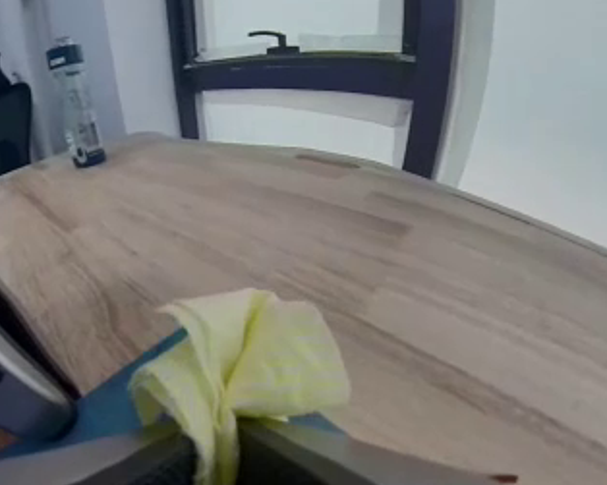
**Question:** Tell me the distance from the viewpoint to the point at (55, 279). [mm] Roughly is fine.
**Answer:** About 185 mm.

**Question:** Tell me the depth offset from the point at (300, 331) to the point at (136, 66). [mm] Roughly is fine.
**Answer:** About 743 mm.

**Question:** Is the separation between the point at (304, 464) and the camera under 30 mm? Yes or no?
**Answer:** No.

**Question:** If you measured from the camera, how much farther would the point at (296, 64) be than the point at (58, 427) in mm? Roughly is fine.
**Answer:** About 728 mm.

